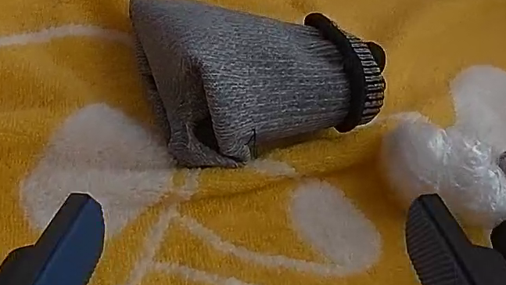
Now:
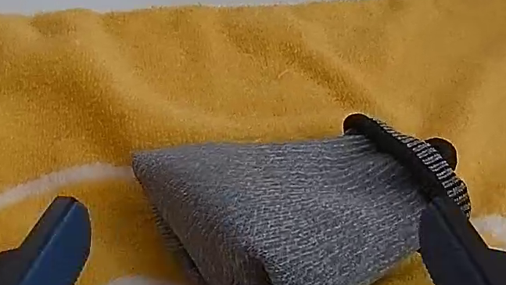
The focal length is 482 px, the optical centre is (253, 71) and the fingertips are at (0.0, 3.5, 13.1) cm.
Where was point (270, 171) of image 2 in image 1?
[230, 20]
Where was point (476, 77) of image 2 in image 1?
[417, 11]
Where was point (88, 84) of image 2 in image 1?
out of view
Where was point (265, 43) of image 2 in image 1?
out of view
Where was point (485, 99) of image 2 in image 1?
[422, 29]
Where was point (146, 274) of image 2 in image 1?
[121, 108]
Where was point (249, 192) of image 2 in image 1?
[208, 26]
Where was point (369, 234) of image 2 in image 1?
[291, 84]
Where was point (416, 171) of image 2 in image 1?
[347, 55]
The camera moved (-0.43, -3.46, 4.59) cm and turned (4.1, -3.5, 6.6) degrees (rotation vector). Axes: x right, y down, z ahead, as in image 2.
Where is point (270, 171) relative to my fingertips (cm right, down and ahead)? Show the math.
Match in image 1: (230, 20)
Lens distortion: small
Corrected for the turn = (230, 20) rotated by (-4.1, 3.5, -6.6) degrees = (256, 56)
Parallax in y = 56 - 171 = -115 px
Pixels from centre = 56 - 71 = -15 px
Depth = (focal length * move down - pixels from centre * move ahead) / parallax = (482 * (-3.46) - (-15) * 4.59) / (-115) = (-1667.72 - (-68.85)) / (-115) = -1598.87 / (-115) = 13.9 cm
Right of the camera = (x - centre x) * depth / focal length = (270 - 253) * 13.9 / 482 = 0.5 cm
Down from the camera = (y - centre y) * depth / focal length = (171 - 71) * 13.9 / 482 = 2.9 cm
Offset = (right, down, depth) - fingertips = (0.5, 2.9, 13.9) - (0.0, 3.5, 13.1) = (0.5, -0.6, 0.8) cm
Between the fingers? maybe
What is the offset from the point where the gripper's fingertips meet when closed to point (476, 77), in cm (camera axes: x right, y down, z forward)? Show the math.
Match in image 1: (417, 11)
Lens distortion: too large to triangulate
Depth: about 25.3 cm
Right of the camera: about 12.7 cm
Down from the camera: about 0.3 cm
Offset = (right, down, depth) - fingertips = (12.7, 0.3, 25.3) - (0.0, 3.5, 13.1) = (12.7, -3.2, 12.2) cm
Between the fingers? no
